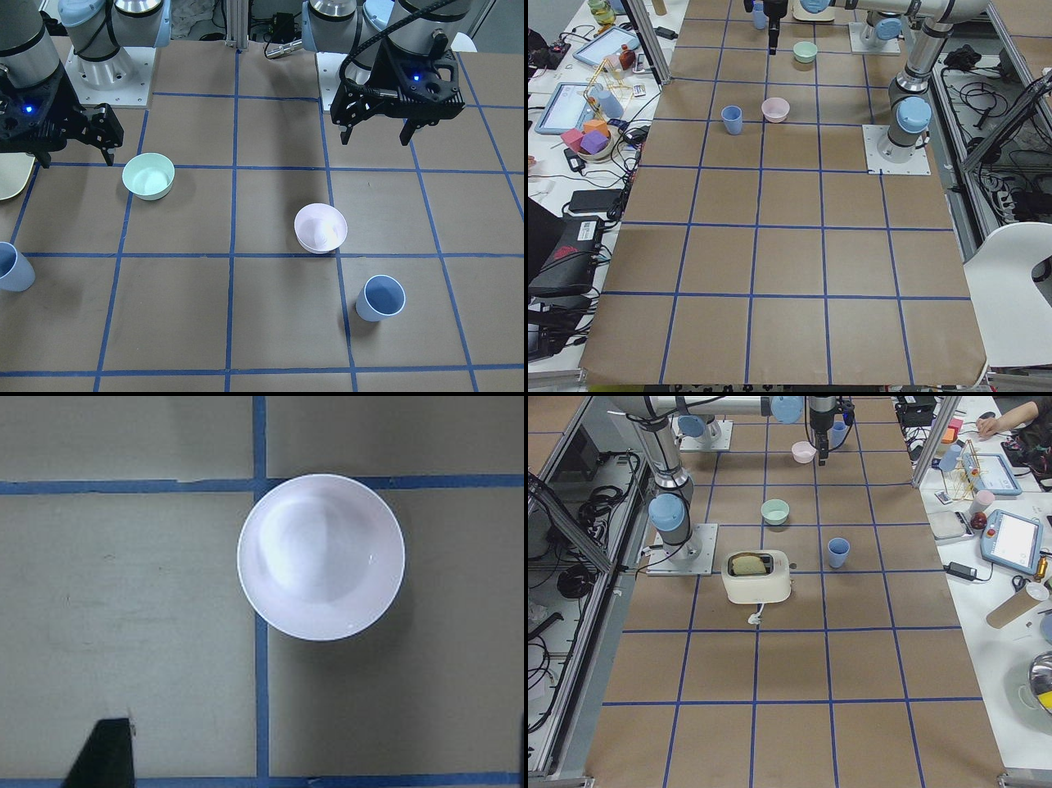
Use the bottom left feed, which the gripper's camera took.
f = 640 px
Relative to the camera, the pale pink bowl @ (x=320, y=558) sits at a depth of 0.50 m.
